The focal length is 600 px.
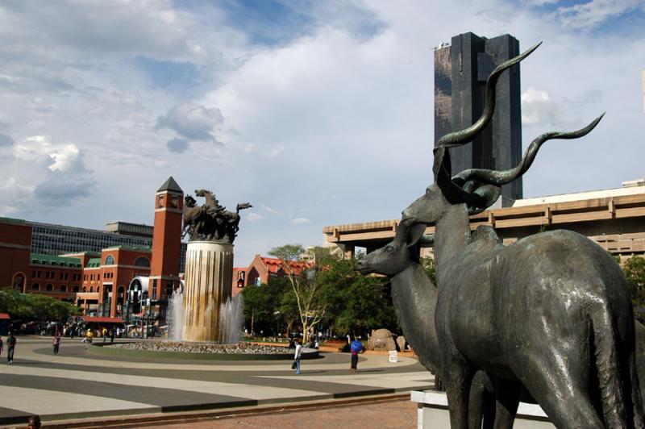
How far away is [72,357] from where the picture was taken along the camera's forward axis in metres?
29.2

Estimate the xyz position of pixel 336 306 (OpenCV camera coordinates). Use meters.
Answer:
(1.20, 7.78, 51.00)

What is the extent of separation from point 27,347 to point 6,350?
469cm

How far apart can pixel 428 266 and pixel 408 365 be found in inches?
711

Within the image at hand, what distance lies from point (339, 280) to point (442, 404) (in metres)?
43.2

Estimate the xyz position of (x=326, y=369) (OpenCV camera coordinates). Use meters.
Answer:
(0.20, 7.01, 27.11)

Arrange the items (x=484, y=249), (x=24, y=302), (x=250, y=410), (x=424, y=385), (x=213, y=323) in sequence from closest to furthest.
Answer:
(x=484, y=249)
(x=250, y=410)
(x=424, y=385)
(x=213, y=323)
(x=24, y=302)

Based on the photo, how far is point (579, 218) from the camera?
2383 inches

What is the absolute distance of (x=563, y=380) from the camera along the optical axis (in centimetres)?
323

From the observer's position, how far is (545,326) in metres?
3.34

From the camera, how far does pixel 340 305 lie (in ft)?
168

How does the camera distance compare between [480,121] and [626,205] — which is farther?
[626,205]

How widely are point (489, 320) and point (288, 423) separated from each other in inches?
367

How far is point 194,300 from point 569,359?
93.7 feet

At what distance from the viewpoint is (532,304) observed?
3.42 m

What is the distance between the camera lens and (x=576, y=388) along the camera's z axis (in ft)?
10.5

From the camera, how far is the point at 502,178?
5.18 meters

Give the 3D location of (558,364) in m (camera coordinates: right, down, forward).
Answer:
(1.28, 0.81, 3.25)

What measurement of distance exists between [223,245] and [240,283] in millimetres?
8882

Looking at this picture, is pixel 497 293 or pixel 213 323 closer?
pixel 497 293

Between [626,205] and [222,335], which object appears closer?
[222,335]

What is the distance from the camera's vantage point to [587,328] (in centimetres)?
325

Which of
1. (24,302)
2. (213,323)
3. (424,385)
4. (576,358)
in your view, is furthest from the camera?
(24,302)
